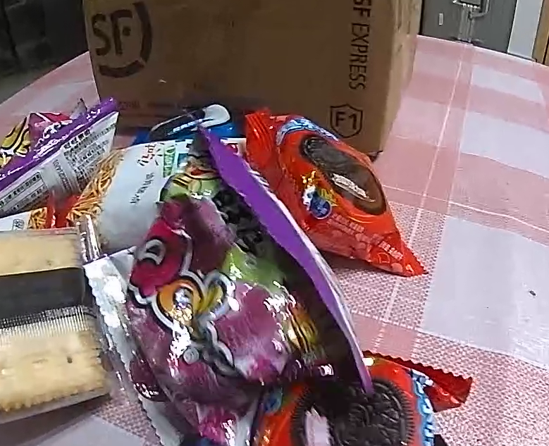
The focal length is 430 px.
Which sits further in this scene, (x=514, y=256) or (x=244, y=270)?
(x=514, y=256)

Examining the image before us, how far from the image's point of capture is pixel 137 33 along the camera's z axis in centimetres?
28.8

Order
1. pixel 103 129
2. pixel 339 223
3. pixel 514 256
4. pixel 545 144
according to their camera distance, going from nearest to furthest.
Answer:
pixel 339 223
pixel 514 256
pixel 103 129
pixel 545 144

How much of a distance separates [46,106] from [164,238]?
1.332 feet

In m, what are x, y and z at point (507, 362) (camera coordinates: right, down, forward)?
(0.097, 0.054, 0.155)

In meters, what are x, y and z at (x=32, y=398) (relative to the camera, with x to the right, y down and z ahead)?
(-0.085, 0.054, 0.123)

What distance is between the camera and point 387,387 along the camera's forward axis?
0.102 metres

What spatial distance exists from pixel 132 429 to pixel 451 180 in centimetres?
22.8

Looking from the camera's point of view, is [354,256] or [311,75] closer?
[354,256]

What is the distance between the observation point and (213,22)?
26.2 centimetres

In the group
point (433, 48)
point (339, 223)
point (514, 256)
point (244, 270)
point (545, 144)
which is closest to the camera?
point (244, 270)

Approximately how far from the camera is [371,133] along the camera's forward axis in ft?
0.884

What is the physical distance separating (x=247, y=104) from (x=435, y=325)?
195 mm

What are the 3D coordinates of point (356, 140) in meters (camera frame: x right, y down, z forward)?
(0.051, -0.055, 0.277)

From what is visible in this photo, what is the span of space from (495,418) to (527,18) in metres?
2.686

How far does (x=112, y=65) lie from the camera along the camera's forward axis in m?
0.315

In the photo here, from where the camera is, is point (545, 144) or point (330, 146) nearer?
point (330, 146)

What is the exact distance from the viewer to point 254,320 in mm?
115

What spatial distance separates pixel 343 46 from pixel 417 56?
28.8 centimetres

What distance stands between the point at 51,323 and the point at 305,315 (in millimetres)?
94

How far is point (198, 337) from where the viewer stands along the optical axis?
0.118 meters

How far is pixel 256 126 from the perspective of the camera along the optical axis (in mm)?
205

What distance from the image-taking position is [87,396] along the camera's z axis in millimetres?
140
